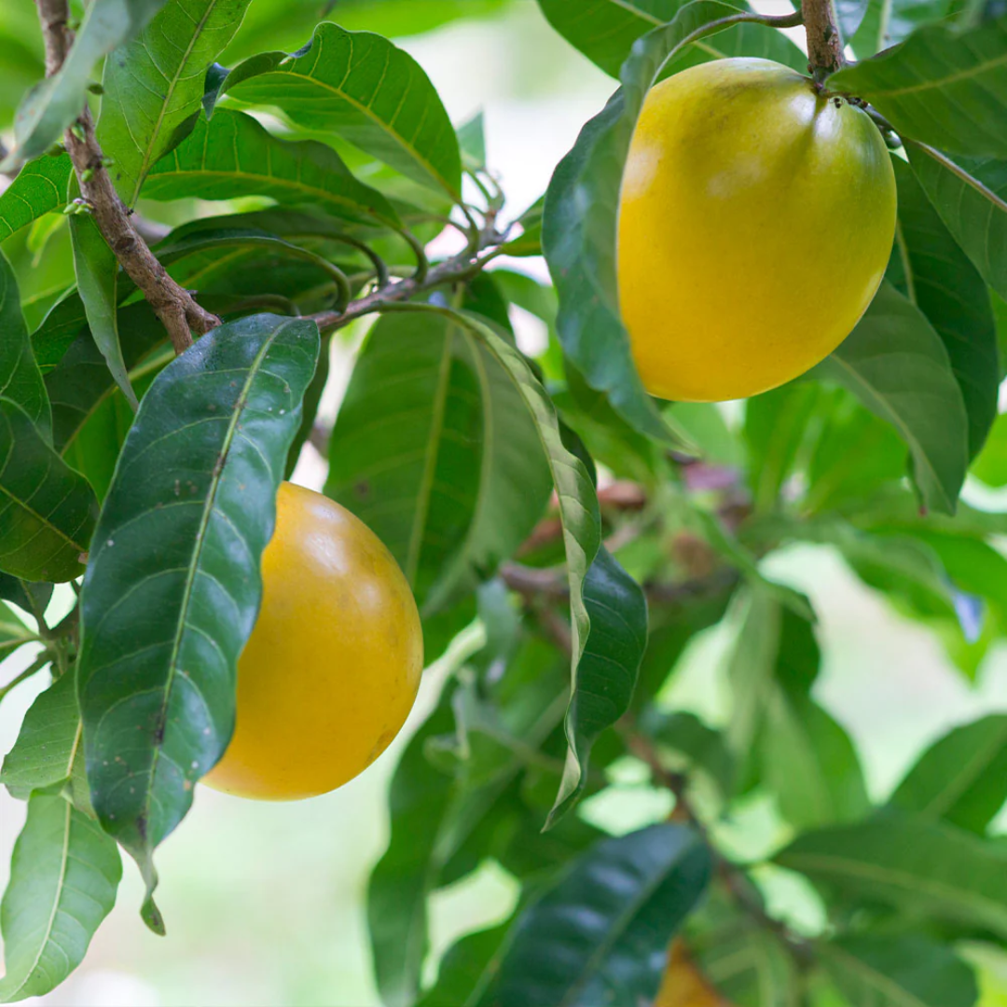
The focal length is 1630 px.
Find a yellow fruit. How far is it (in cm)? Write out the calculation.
Location: (748, 227)
Endpoints: (709, 400), (784, 67)
Size in pixels = √((784 - 709)² + (400 - 67)²) = 341 px
Physical size ≈ 8.6 cm
Depth = focal length × physical size / size in pixels = 1630 × 8.6 / 341 = 41.1 cm
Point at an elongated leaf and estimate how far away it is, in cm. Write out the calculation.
Location: (183, 569)
Endpoints: (146, 911), (247, 319)
Size in pixels = √((247 - 146)² + (911 - 319)²) = 601 px
Physical size ≈ 14.0 cm
Depth = focal length × physical size / size in pixels = 1630 × 14.0 / 601 = 38.0 cm
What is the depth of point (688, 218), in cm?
40.5
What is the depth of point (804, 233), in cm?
40.6
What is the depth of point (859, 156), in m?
0.416
